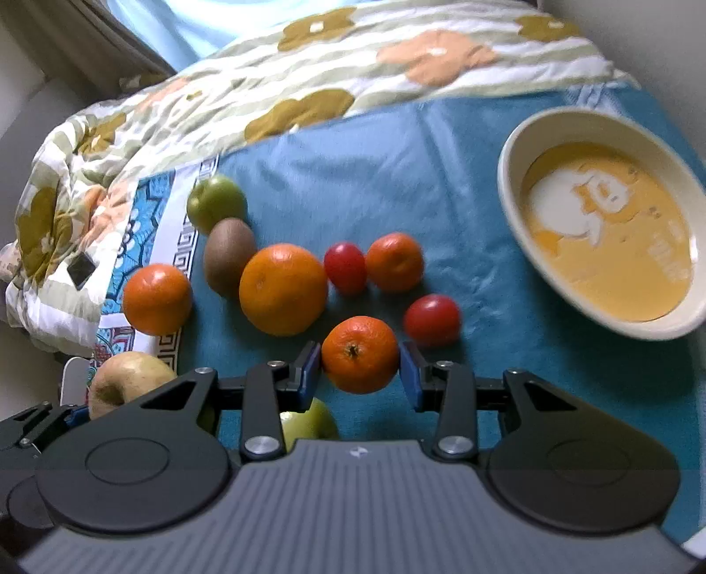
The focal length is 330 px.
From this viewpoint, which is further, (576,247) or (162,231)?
(162,231)

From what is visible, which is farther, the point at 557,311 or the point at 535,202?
the point at 535,202

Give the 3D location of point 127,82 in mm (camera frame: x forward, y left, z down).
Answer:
(1142, 1153, -951)

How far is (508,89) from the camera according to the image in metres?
0.56

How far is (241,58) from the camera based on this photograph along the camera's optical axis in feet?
2.95

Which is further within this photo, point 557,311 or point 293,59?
point 293,59

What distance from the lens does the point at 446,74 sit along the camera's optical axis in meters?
0.62

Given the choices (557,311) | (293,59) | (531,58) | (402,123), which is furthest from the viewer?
(293,59)

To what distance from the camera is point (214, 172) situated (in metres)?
0.33

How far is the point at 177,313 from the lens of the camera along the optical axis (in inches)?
8.92

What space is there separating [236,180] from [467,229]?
0.23m

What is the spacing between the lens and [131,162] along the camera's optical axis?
2.623 feet

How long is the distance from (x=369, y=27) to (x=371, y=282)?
0.94 meters

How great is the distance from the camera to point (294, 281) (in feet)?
0.63

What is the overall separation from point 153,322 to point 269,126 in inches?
22.97

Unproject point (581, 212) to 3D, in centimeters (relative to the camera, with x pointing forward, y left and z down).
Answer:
(20.3, -16.9, -4.5)

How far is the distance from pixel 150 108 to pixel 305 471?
121.3 cm

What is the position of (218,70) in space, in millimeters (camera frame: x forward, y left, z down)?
(894, 469, -685)

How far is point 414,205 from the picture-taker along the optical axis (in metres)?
0.25

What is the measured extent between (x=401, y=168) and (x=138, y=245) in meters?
0.29

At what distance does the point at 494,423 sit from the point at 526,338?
0.187 feet

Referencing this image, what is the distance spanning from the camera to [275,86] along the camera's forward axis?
75.7 cm

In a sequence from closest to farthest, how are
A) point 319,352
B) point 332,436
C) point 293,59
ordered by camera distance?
1. point 319,352
2. point 332,436
3. point 293,59
